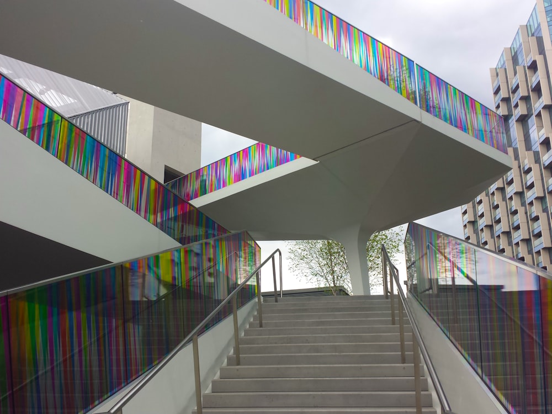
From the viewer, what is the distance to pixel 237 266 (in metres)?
8.54

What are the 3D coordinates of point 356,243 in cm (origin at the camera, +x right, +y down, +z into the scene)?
(279, 126, 1748)

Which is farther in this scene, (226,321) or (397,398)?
(226,321)

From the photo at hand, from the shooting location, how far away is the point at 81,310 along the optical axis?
13.1 feet

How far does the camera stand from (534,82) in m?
46.8

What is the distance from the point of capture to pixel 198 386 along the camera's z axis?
14.7 feet

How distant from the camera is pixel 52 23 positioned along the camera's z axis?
20.3 feet

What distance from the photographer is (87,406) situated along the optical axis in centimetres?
380

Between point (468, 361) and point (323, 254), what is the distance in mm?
22838

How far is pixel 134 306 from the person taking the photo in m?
4.79

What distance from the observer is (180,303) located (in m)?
5.83

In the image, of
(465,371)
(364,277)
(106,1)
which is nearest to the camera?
(465,371)

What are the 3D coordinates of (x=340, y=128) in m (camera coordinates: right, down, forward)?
(1.32, -1.59, 10.26)

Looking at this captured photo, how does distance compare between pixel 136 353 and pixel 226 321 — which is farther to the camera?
pixel 226 321

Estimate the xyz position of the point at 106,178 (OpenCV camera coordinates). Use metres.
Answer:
(-2.52, -0.43, 7.46)

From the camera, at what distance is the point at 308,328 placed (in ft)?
22.7

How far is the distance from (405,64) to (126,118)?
11.9 metres

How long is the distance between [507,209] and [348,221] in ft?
139

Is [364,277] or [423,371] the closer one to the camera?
[423,371]

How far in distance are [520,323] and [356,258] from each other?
1465cm

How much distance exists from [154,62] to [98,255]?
285 cm

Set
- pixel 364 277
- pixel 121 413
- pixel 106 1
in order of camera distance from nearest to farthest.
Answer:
pixel 121 413
pixel 106 1
pixel 364 277

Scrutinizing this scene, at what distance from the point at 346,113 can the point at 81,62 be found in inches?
185
